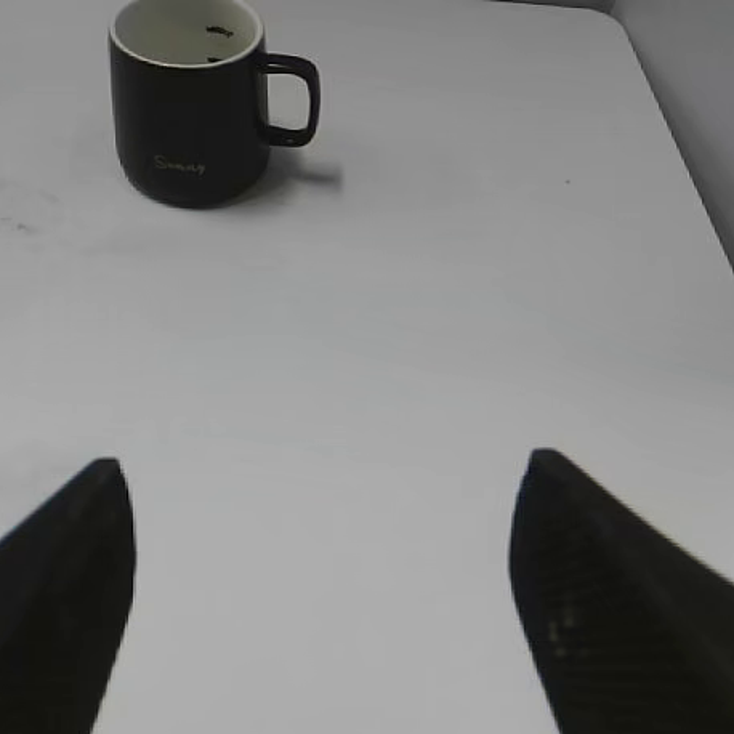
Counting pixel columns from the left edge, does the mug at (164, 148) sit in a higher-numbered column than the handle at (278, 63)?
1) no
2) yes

1

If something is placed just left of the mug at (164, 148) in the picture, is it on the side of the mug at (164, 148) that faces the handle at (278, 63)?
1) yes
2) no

2

